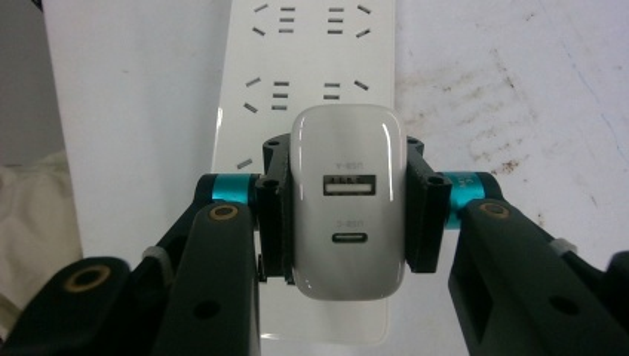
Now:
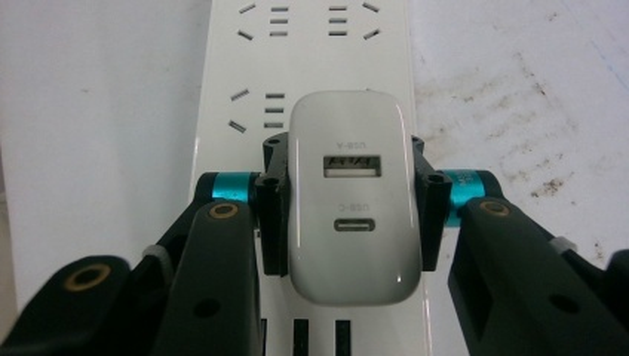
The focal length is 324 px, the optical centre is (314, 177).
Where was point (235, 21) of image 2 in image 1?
[250, 19]
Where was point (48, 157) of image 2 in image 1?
[97, 127]
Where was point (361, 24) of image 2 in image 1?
[355, 24]
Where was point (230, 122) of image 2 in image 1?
[245, 104]
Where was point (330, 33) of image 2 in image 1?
[328, 31]
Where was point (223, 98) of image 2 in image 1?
[239, 84]
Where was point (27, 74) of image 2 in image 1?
[78, 56]
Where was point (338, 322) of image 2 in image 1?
hidden
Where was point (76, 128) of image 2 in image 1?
[119, 103]
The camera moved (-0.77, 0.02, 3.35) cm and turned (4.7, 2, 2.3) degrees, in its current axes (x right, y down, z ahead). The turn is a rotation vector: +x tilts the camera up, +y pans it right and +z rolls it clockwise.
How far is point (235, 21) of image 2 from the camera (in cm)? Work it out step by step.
In image 1: (250, 19)
Lens distortion: small
Corrected for the turn = (250, 19) rotated by (-4.7, -2, -2.3) degrees = (235, 52)
Disparity in y = 52 - 21 = 31 px
Pixels from centre = 52 - 177 = -125 px
Depth = (focal length × move down - pixels from centre × move ahead) / disparity = (324 × 0.02 - (-125) × 3.35) / 31 = (6.48 - (-418.75)) / 31 = 425.23 / 31 = 13.7 cm
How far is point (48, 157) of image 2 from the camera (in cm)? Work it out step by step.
In image 1: (97, 127)
Lens distortion: small
Corrected for the turn = (97, 127) rotated by (-4.7, -2, -2.3) degrees = (81, 162)
Disparity in x = 81 - 48 = 33 px
Pixels from centre = 81 - 314 = -233 px
Depth = (focal length × move right - pixels from centre × move ahead) / disparity = (324 × (-0.77) - (-233) × 3.35) / 33 = (-249.48 - (-780.55)) / 33 = 531.07 / 33 = 16.1 cm
